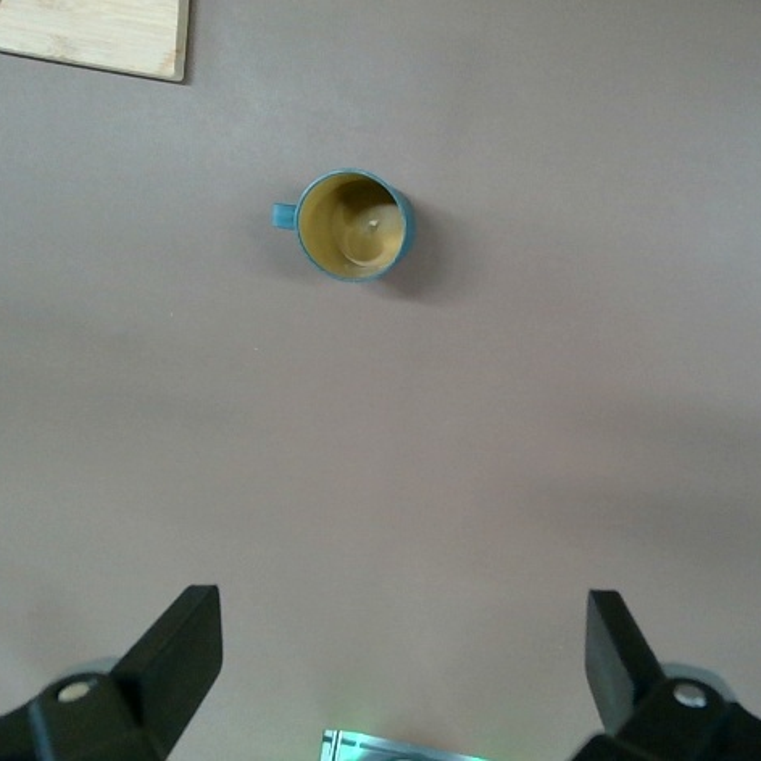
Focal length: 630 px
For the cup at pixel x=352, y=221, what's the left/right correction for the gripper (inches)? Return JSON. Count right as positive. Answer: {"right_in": -2.9}
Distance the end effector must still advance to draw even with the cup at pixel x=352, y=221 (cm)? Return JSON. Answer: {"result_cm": 41.0}
